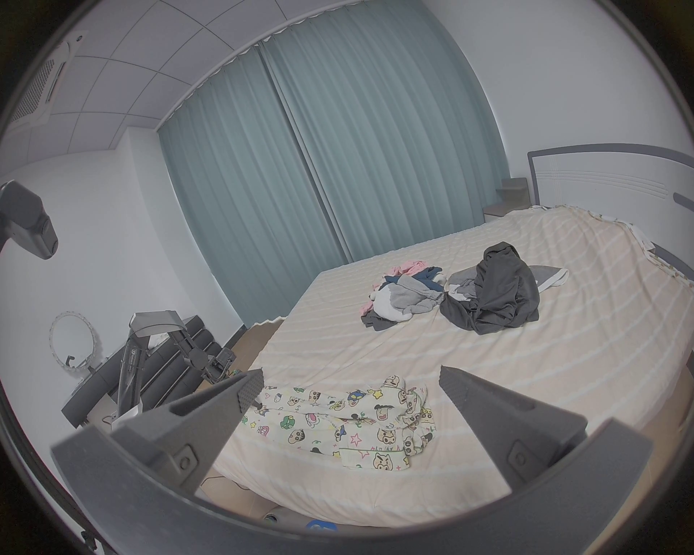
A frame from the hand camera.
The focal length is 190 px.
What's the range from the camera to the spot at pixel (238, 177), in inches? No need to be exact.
61 in
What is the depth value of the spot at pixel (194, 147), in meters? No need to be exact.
1.40 m
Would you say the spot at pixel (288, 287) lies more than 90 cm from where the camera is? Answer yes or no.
yes
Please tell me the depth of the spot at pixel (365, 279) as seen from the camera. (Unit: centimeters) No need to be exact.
117 cm
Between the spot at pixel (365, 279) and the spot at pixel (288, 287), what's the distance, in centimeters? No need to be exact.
114 cm
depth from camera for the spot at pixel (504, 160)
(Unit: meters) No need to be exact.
1.22 m
